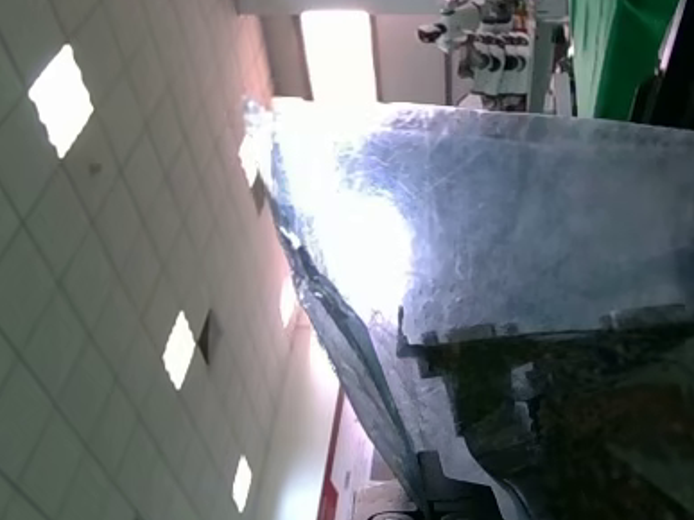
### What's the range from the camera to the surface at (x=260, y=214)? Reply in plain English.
Looking through the camera, the surface at (x=260, y=214) is about 8.681 metres away.

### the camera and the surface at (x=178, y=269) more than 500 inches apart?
No.

